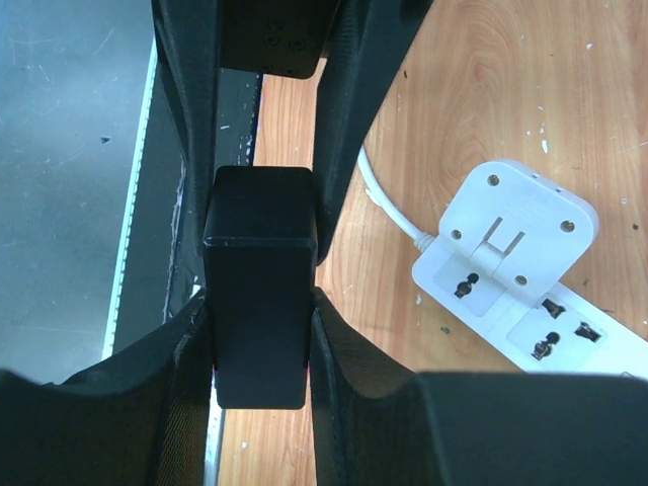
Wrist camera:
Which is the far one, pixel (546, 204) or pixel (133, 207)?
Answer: pixel (133, 207)
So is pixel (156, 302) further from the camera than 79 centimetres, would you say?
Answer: no
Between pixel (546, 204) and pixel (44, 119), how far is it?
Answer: 50.6 centimetres
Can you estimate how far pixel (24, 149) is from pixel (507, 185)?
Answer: 50.3 centimetres
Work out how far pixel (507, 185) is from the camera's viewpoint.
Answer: 22.6 centimetres
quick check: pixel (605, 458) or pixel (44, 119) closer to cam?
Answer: pixel (605, 458)
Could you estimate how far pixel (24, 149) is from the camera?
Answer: 46.6 centimetres
